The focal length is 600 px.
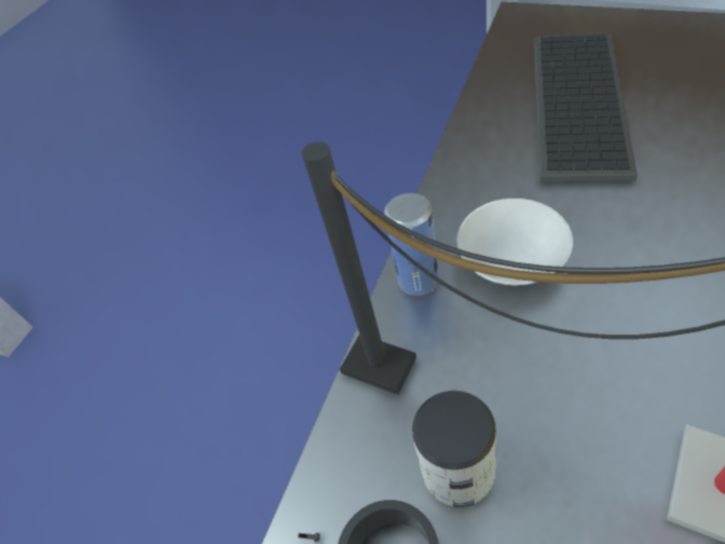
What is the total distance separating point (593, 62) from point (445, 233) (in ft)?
1.402

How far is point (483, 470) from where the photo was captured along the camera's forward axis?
52.2 centimetres

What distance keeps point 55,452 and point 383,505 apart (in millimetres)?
1319

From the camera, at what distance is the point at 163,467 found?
1490 millimetres

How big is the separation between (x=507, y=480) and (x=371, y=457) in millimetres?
142

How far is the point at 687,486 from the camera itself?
0.541 m

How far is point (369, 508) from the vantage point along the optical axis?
1.804ft

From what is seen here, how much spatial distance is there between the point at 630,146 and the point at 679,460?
457 mm

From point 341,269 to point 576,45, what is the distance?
27.87 inches

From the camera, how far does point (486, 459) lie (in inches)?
19.98

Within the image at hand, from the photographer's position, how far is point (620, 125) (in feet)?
2.810

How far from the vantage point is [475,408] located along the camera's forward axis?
52.6cm

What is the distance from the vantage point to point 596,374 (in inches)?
25.29

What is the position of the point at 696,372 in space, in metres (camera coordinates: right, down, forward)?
(0.360, 0.109, 0.623)

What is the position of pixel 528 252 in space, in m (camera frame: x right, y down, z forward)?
(0.214, -0.026, 0.758)

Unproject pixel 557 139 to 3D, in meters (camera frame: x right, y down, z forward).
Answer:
(0.288, -0.195, 0.864)

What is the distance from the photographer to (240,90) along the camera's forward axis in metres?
2.475
